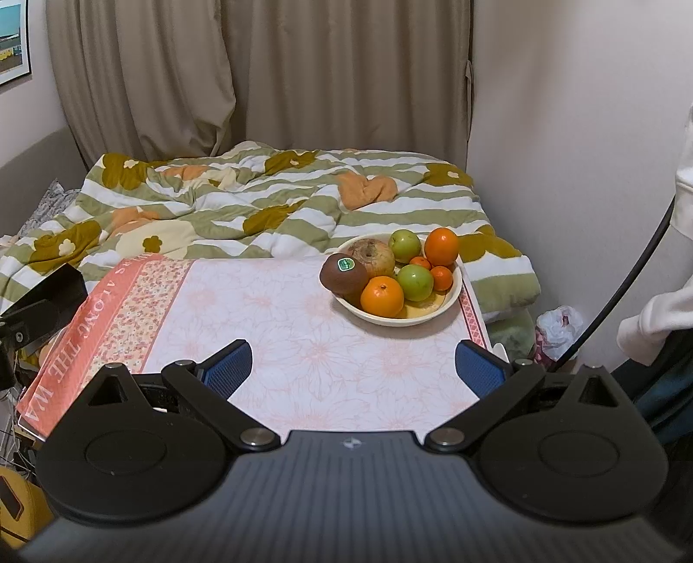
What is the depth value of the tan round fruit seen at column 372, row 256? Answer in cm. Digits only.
46.0
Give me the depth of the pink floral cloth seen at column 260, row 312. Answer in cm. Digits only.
45.9
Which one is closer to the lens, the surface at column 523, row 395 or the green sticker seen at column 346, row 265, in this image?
surface at column 523, row 395
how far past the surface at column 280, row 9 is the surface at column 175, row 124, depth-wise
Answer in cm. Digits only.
20.7
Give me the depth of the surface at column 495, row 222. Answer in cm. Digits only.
123.5
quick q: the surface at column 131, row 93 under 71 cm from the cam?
Nope
